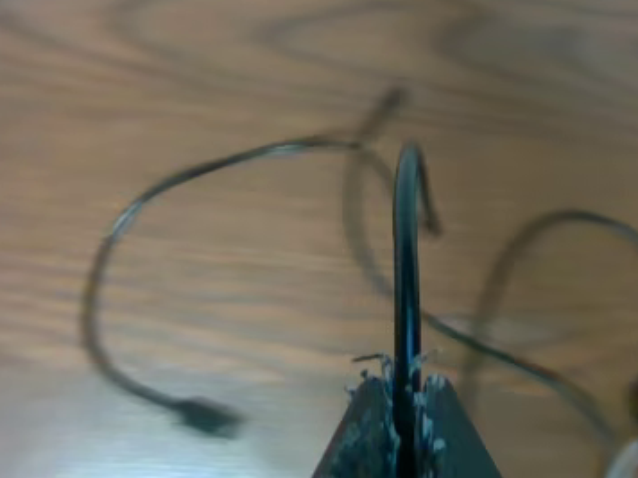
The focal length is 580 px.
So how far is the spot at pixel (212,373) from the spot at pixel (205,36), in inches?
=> 9.5 inches
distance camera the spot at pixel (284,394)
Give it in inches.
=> 16.1 inches
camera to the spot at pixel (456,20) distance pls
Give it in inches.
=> 17.3 inches
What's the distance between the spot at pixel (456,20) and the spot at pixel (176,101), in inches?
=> 8.6 inches
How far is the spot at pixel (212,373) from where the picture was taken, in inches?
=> 16.2 inches
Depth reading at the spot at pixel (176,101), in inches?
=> 16.9 inches
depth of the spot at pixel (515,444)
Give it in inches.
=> 16.1 inches
